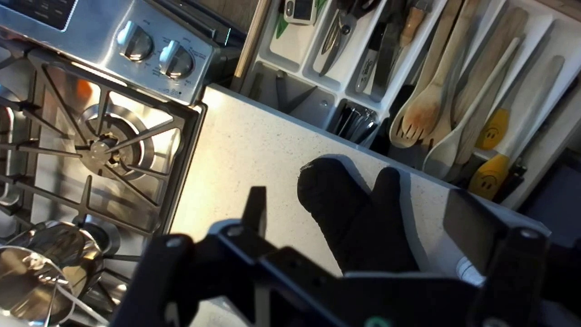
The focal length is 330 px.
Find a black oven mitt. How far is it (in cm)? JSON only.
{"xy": [357, 217], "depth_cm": 58.6}
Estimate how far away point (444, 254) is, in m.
0.641
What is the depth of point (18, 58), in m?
0.527
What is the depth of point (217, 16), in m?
0.929
